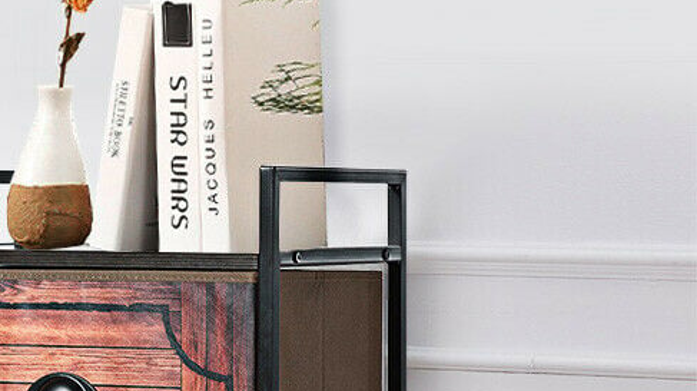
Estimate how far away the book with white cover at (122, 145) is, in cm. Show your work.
Opposite edges: (125, 7), (124, 251)
Physical size ≈ 33.3 cm
Size in the image = √((125 - 124)² + (251 - 7)²) = 244 px
Focal length ≈ 3660 px
Depth = focal length × physical size / size in the image = 3660 × 33.3 / 244 = 499.5 cm
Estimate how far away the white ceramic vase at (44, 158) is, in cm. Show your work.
Opposite edges: (49, 86), (48, 249)
Physical size ≈ 22.0 cm
Size in the image = √((49 - 48)² + (249 - 86)²) = 163 px
Depth = focal length × physical size / size in the image = 3660 × 22.0 / 163 = 494.0 cm
